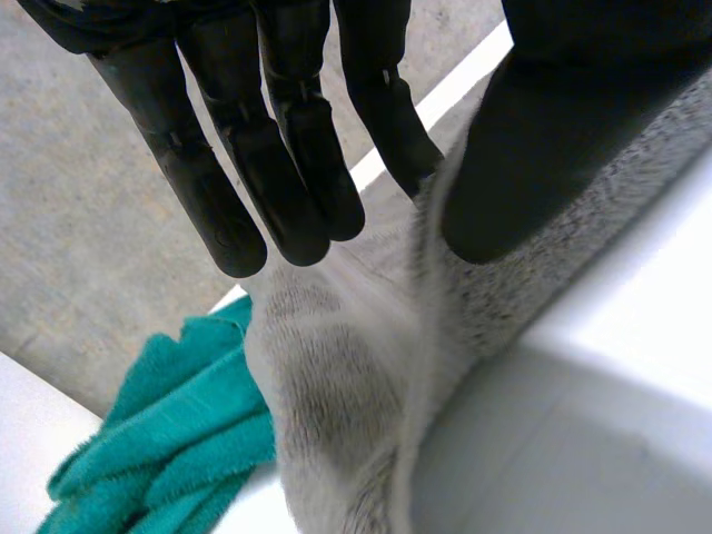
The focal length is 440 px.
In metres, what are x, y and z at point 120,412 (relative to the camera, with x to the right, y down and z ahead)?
(-0.150, 0.090, 0.274)

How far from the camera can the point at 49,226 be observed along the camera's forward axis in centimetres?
54.0

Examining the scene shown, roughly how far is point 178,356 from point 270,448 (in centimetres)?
10.5

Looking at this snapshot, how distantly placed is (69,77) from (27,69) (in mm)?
42

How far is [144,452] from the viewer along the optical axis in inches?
8.58

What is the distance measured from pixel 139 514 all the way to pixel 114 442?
1.49 inches

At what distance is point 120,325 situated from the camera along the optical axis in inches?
23.01

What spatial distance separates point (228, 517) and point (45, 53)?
0.57 m

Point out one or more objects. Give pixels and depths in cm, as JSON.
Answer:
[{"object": "teal cloth", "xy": [168, 446], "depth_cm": 21.8}]

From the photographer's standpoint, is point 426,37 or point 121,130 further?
point 426,37

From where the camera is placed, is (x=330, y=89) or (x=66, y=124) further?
(x=330, y=89)

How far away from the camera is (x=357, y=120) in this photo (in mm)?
666

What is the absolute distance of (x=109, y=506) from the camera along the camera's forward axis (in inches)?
8.38

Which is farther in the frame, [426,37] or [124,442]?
[426,37]

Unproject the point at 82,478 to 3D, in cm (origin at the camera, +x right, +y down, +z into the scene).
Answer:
(-13.8, 10.5, 21.7)

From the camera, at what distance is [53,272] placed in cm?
54.8

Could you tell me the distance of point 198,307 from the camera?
0.62 m

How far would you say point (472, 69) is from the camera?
593 mm
